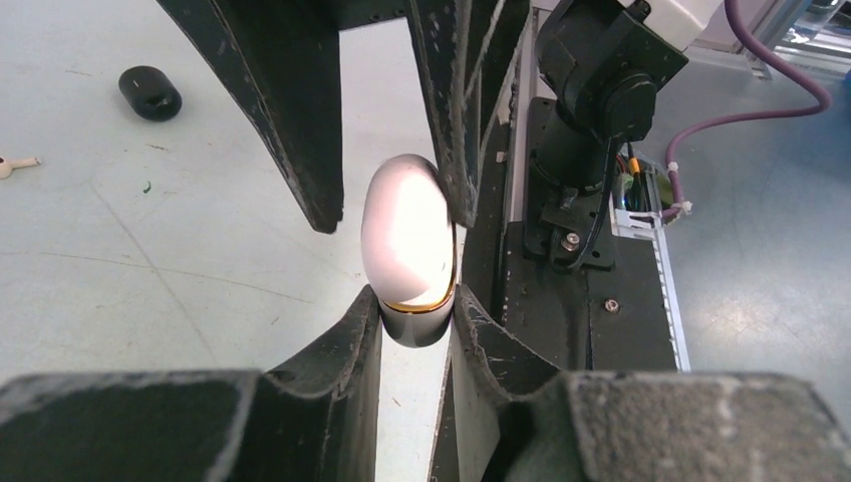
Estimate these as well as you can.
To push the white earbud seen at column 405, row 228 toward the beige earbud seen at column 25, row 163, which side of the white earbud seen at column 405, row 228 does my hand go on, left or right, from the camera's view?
right

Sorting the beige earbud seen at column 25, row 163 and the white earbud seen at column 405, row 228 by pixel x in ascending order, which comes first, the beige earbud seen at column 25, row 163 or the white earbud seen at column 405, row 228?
the beige earbud

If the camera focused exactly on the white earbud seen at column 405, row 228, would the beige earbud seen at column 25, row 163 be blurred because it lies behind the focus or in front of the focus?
behind the focus

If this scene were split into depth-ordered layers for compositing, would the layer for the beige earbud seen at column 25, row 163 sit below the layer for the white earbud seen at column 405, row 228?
yes

